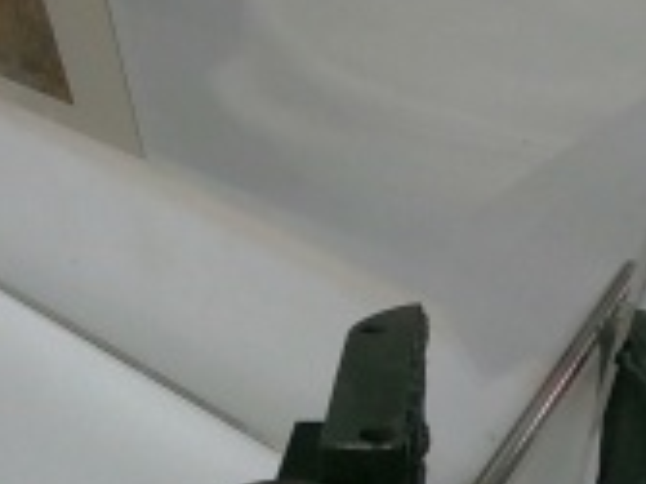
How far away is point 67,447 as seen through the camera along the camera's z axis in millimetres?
167

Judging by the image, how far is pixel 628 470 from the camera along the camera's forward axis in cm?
8.7

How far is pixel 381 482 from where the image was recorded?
0.07 m

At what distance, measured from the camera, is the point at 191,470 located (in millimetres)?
156
